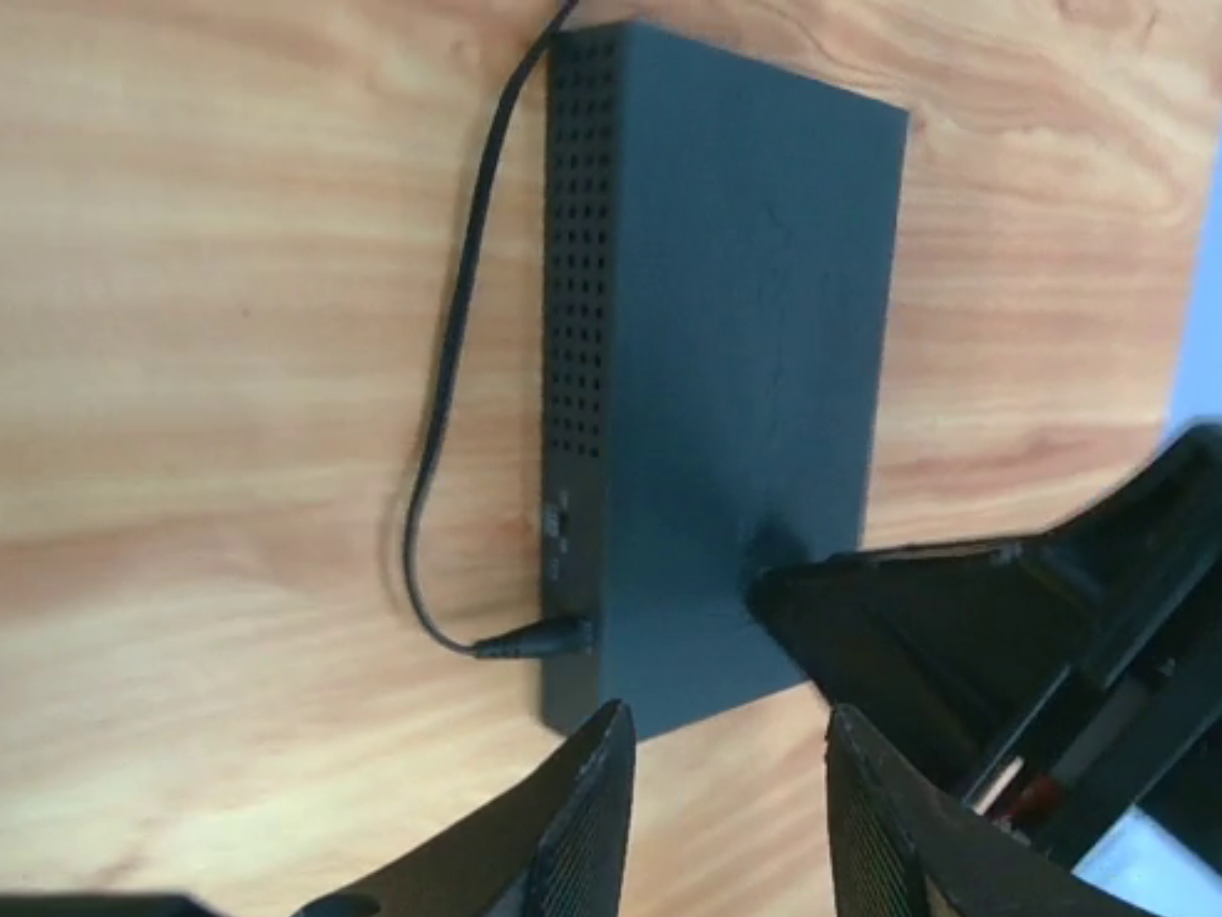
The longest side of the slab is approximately 16 cm.
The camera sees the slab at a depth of 22 cm.
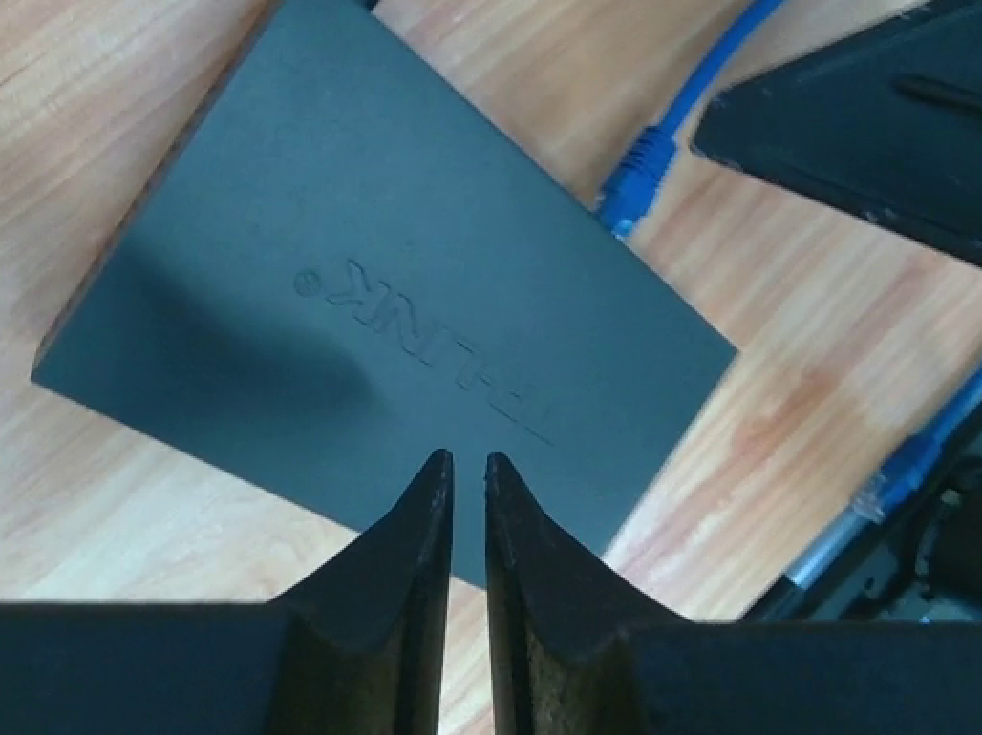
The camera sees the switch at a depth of 16 cm.
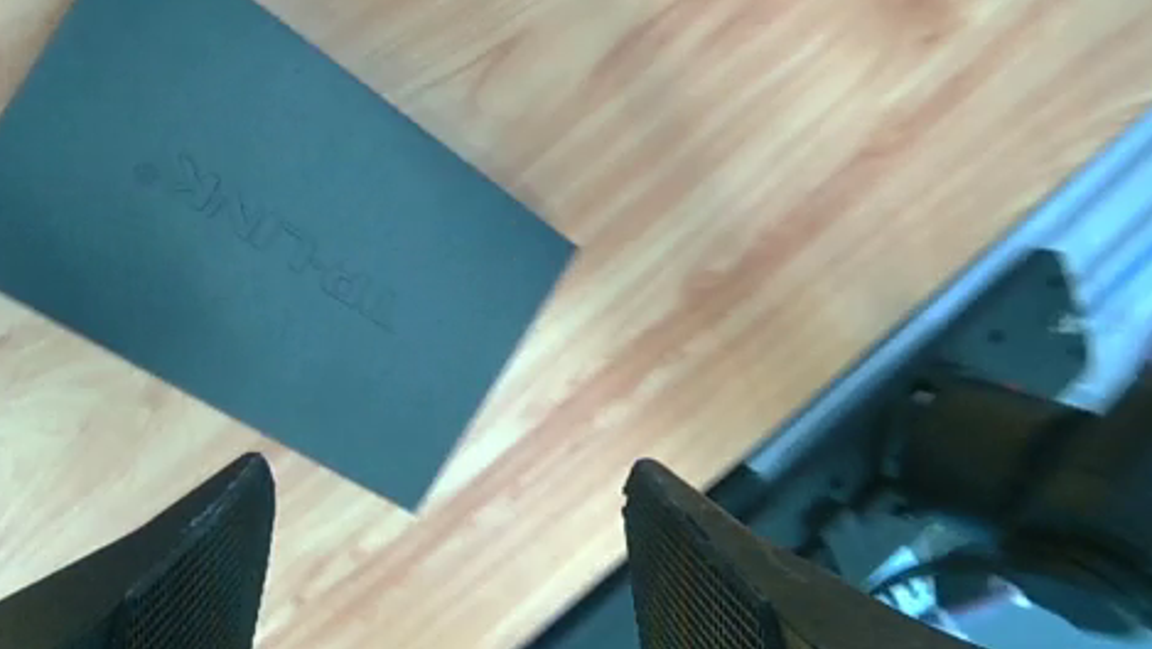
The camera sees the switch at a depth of 27 cm.
